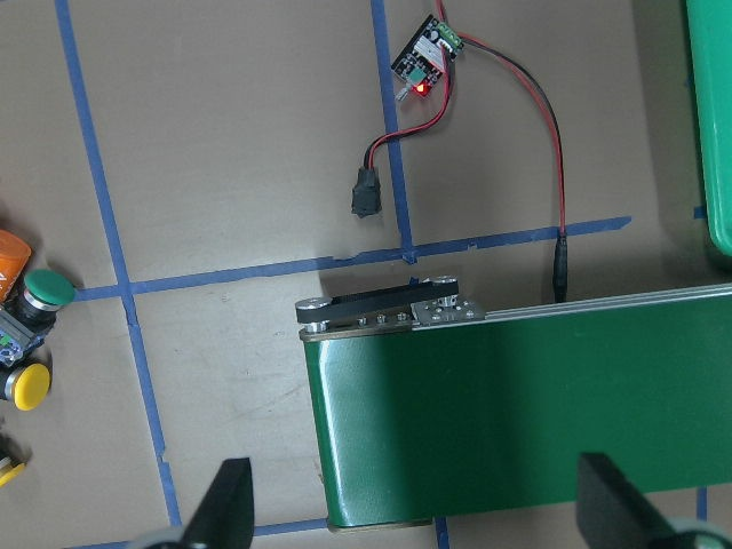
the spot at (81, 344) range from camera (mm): 458
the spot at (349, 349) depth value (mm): 376
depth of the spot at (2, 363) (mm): 434
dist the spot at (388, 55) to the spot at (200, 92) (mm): 151
